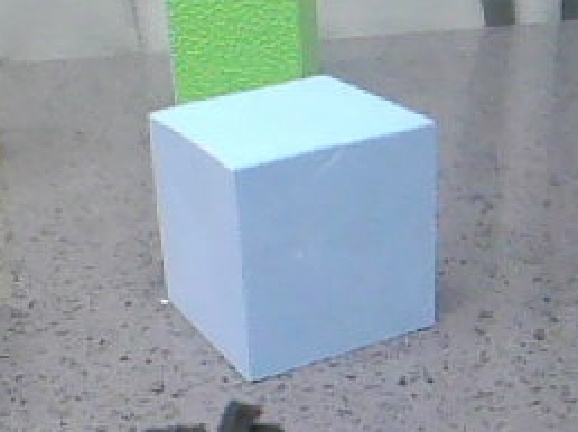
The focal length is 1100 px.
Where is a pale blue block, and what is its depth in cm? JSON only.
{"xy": [299, 182], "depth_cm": 28.0}
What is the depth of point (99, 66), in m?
0.614
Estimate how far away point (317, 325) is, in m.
0.298
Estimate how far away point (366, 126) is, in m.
0.292
